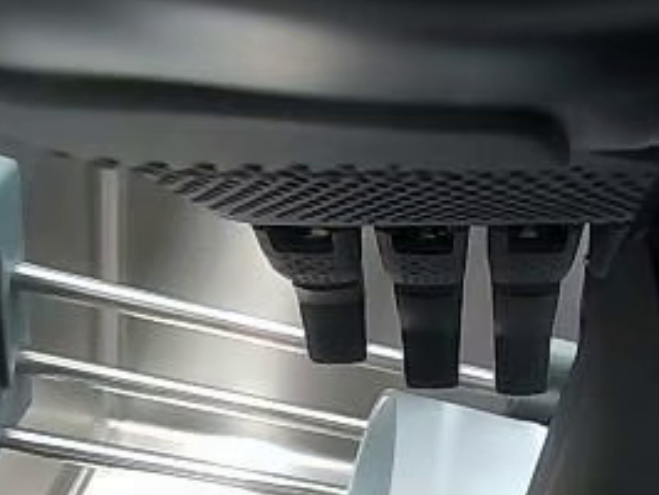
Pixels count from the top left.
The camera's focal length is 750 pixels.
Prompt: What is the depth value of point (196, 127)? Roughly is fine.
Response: approximately 7 cm

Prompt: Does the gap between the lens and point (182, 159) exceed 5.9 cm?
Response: yes

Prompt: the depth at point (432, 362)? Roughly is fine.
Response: approximately 16 cm

